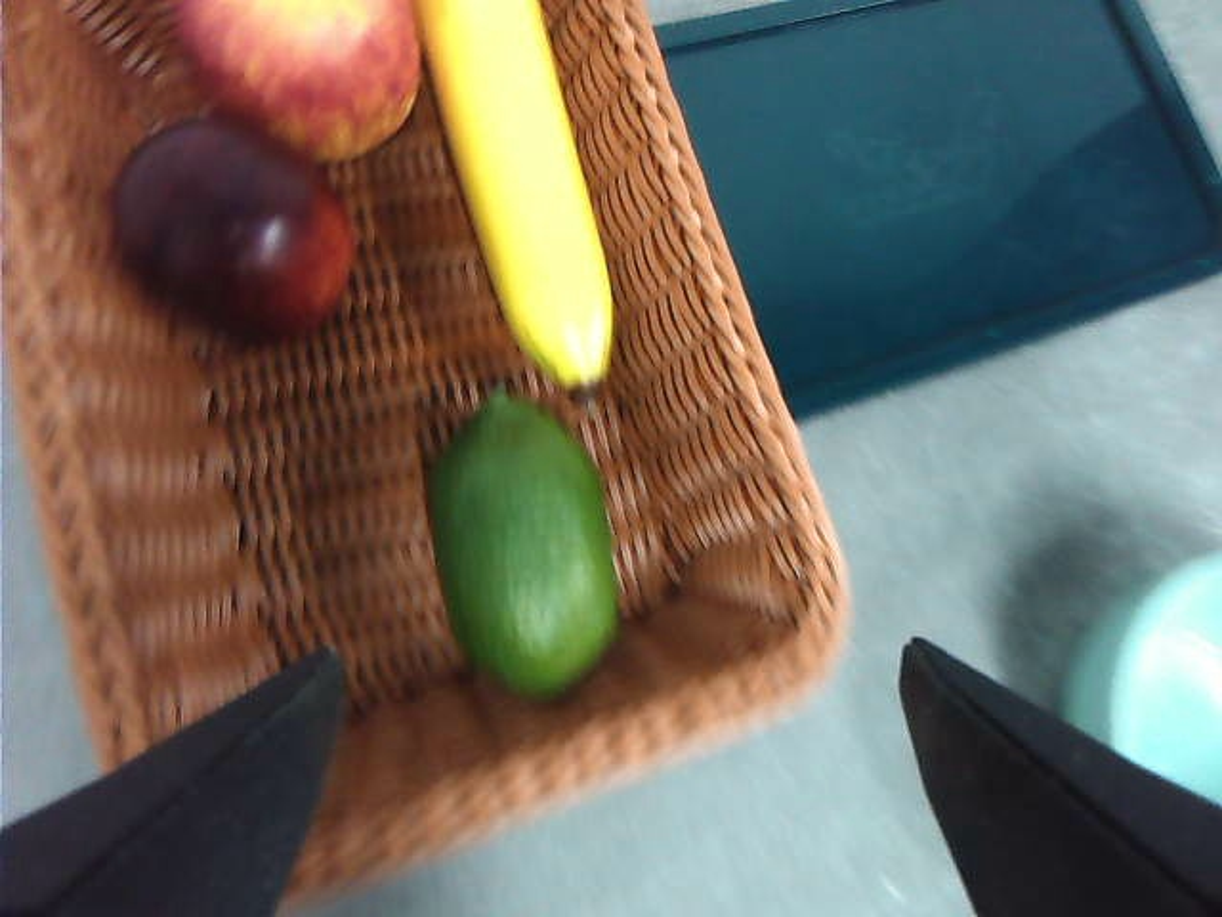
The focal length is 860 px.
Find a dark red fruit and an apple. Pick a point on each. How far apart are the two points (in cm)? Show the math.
Dark red fruit: at (230, 218), depth ≈ 22.8 cm
Apple: at (304, 67), depth ≈ 24.1 cm
Offset in the image plane ≈ 4.8 cm
Depth offset = 24.1 − 22.8 = 1.3 cm
Distance = √(offset in the image plane² + depth offset²) = √(4.8² + 1.3²) = 5.0 cm
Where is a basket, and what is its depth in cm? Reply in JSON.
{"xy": [745, 490], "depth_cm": 25.9}
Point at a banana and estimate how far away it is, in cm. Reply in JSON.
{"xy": [516, 182], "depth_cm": 26.6}
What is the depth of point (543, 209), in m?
0.266
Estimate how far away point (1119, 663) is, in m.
0.284
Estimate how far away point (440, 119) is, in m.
0.305
